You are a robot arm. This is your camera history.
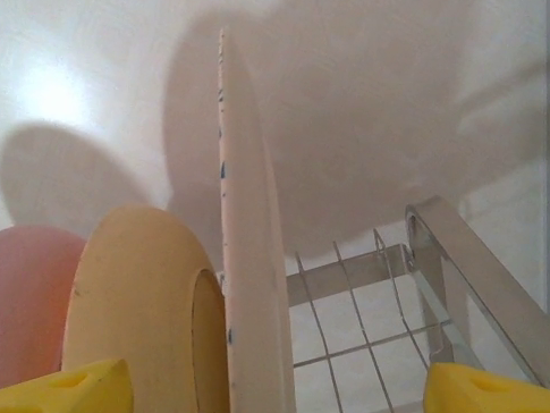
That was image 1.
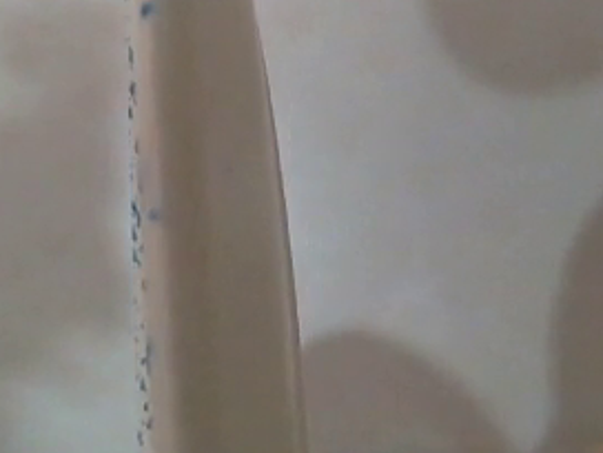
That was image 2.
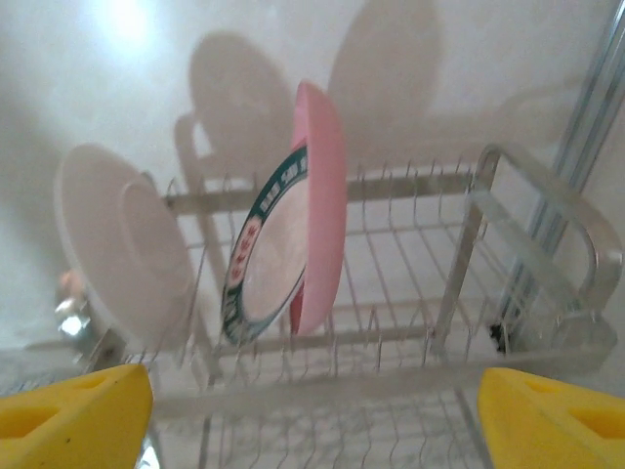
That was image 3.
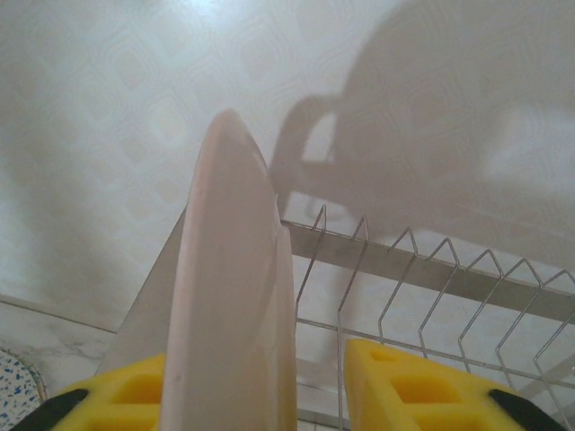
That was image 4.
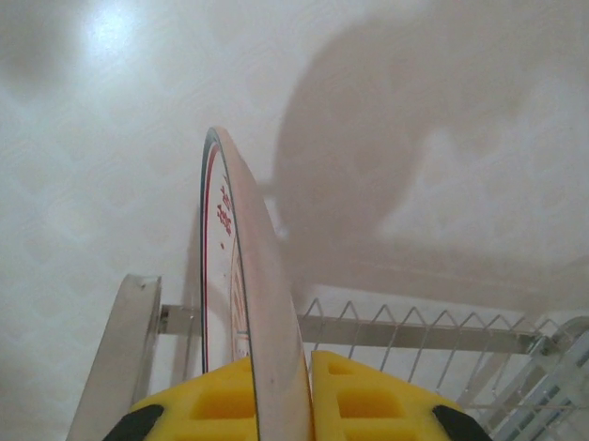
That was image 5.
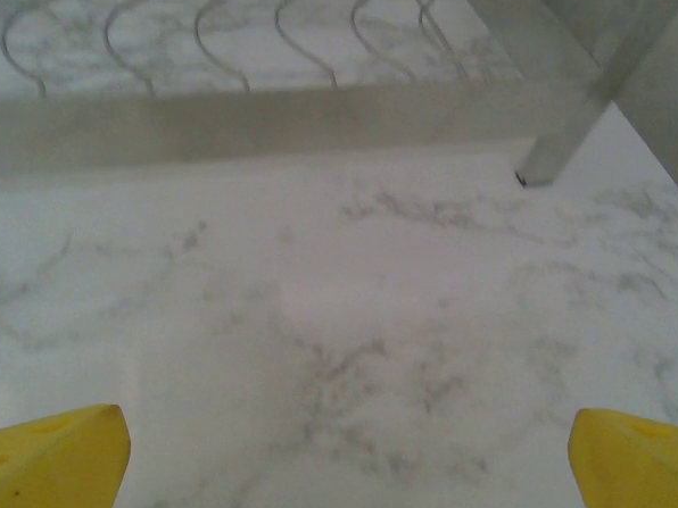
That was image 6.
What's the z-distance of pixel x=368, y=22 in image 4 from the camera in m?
0.227 m
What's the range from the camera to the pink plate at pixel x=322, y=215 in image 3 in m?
0.217 m
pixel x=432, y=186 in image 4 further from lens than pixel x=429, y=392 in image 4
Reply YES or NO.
YES
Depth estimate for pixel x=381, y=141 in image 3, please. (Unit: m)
0.484 m
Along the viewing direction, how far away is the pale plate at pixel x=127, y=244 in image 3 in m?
0.277 m
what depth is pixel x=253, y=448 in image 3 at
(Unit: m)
0.555 m
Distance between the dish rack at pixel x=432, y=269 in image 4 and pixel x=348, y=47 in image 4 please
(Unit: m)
0.167 m
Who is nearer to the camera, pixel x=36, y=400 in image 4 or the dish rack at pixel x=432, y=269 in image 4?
The dish rack at pixel x=432, y=269 in image 4
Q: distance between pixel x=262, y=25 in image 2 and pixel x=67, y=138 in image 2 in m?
0.137 m
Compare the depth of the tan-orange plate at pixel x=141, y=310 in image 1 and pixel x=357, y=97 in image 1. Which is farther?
Pixel x=357, y=97 in image 1
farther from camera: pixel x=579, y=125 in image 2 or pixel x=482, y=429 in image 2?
Pixel x=482, y=429 in image 2
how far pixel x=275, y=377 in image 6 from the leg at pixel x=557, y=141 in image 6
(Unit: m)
0.168 m
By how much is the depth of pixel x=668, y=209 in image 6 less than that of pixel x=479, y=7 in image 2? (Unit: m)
0.195 m
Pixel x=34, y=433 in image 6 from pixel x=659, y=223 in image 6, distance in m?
0.279 m
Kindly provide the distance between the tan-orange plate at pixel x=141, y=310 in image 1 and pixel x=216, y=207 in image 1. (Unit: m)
0.228 m
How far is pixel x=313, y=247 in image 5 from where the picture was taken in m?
0.346 m
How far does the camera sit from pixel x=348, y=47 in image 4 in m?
0.237 m
